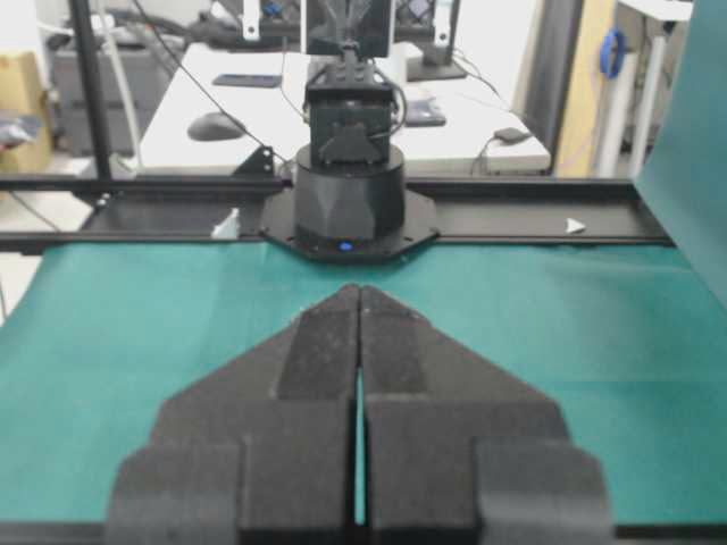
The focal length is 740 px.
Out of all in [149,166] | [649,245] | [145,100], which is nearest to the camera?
[649,245]

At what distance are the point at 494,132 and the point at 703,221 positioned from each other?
0.487m

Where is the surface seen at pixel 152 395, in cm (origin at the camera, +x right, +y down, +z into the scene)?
(-16.4, 8.9, 58.7)

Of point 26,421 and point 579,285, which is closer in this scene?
point 26,421

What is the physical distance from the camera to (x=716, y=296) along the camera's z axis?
2.411 feet

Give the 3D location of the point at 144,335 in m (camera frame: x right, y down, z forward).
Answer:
(-0.191, 0.046, 0.659)

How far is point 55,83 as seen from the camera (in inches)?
123.53

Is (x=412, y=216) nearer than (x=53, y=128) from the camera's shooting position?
Yes

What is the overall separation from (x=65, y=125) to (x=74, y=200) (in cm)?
244.7

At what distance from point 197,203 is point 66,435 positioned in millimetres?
417

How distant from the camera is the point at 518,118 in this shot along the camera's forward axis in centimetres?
127.2

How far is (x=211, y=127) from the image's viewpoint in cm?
114.4

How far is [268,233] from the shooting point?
81.5cm

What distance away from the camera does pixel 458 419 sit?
0.088 metres

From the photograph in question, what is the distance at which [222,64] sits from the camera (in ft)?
4.971

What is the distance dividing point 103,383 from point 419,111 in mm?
825

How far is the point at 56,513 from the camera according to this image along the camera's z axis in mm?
483

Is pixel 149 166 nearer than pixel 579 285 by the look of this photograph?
No

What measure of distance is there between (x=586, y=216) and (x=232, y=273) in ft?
1.434

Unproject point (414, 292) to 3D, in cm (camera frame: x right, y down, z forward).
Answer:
(5.5, 0.9, 73.3)

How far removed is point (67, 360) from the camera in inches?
24.62

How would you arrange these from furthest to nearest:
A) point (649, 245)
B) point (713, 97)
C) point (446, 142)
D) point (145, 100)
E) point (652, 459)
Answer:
1. point (145, 100)
2. point (446, 142)
3. point (649, 245)
4. point (713, 97)
5. point (652, 459)

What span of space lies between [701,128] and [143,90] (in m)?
2.540
